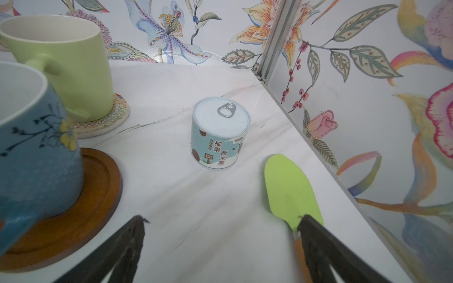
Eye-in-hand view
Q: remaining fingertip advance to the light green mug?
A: Around 10.9 centimetres forward.
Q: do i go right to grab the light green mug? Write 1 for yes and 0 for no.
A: 0
